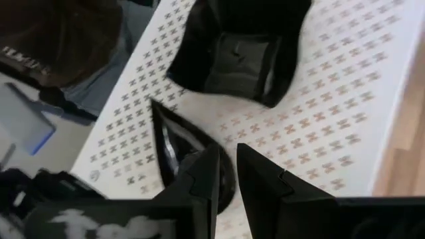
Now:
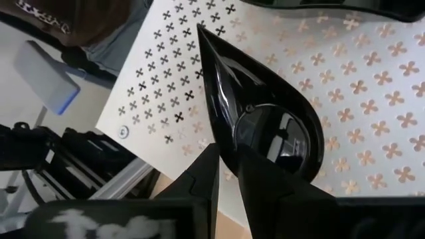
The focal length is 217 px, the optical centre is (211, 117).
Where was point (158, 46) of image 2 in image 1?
[125, 106]
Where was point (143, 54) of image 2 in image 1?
[113, 113]
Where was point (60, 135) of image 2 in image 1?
[33, 176]
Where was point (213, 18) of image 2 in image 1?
[166, 87]
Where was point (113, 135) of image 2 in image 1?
[85, 178]
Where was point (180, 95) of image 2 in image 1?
[141, 146]
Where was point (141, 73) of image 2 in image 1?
[110, 128]
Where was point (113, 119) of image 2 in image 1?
[85, 165]
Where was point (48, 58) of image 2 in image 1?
[24, 99]
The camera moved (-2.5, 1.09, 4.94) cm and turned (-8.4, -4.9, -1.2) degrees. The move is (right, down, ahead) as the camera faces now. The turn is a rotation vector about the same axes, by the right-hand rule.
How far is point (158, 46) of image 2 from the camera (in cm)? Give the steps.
Same point in image 1: (125, 106)
Lens distortion: small
With the camera's turn undone = (125, 106) rotated by (8.4, 4.9, 1.2) degrees = (145, 73)
Parallax in y = 73 − 46 = 27 px
Pixels from centre = 73 − 117 = -44 px
Depth = (focal length × move down − pixels from centre × move ahead) ÷ parallax = (217 × 1.09 − (-44) × 4.94) ÷ 27 = (236.53 − (-217.36)) ÷ 27 = 453.89 ÷ 27 = 16.8 cm
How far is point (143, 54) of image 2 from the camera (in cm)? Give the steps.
Same point in image 1: (113, 113)
Lens distortion: small
With the camera's turn undone = (113, 113) rotated by (8.4, 4.9, 1.2) degrees = (134, 80)
Parallax in y = 80 − 54 = 26 px
Pixels from centre = 80 − 117 = -37 px
Depth = (focal length × move down − pixels from centre × move ahead) ÷ parallax = (217 × 1.09 − (-37) × 4.94) ÷ 26 = (236.53 − (-182.78)) ÷ 26 = 419.31 ÷ 26 = 16.1 cm
